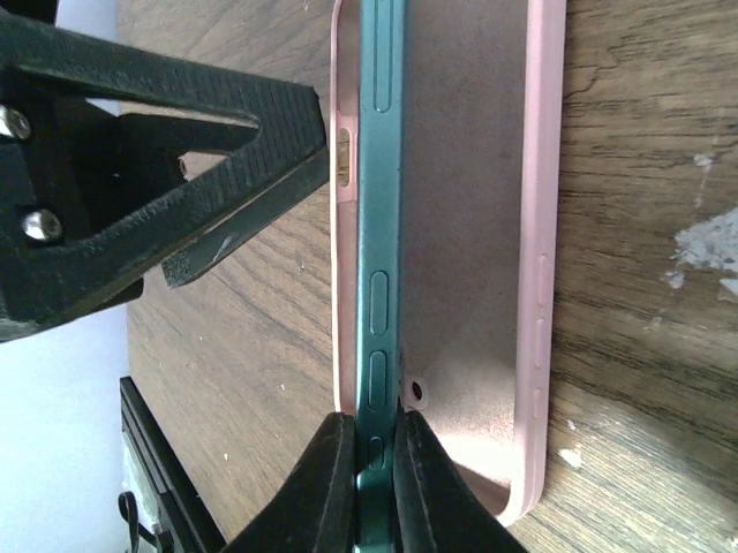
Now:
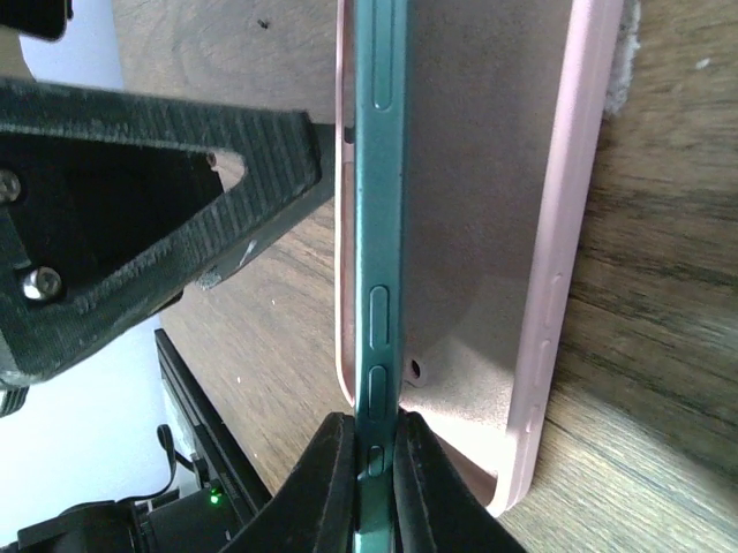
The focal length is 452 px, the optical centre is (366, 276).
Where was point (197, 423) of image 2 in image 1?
[164, 489]
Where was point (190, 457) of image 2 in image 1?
[152, 529]
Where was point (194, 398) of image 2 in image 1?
[161, 459]
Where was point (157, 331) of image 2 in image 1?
[123, 379]
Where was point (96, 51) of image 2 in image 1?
hidden
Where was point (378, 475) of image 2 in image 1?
moved
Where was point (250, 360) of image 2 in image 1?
[244, 439]
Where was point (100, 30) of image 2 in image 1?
hidden
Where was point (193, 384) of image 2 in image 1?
[162, 444]
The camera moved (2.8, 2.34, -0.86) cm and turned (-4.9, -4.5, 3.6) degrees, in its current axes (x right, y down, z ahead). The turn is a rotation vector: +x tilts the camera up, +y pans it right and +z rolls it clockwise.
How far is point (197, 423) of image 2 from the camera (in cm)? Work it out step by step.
In image 1: (164, 489)
Lens distortion: small
Corrected for the turn = (164, 489) rotated by (4.9, 4.5, -3.6) degrees = (223, 448)
Parallax in x = 223 - 197 = 26 px
Pixels from centre = 223 - 366 = -143 px
Depth = (focal length * move right - pixels from centre * move ahead) / parallax = (452 * 2.8 - (-143) * (-0.86)) / 26 = (1265.6 - 122.98) / 26 = 1142.62 / 26 = 43.9 cm
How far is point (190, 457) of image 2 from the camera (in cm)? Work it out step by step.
In image 1: (152, 529)
Lens distortion: small
Corrected for the turn = (152, 529) rotated by (4.9, 4.5, -3.6) degrees = (216, 484)
Parallax in y = 484 - 457 = 27 px
Pixels from centre = 484 - 276 = 208 px
Depth = (focal length * move down - pixels from centre * move ahead) / parallax = (452 * 2.34 - 208 * (-0.86)) / 27 = (1057.68 - (-178.88)) / 27 = 1236.56 / 27 = 45.8 cm
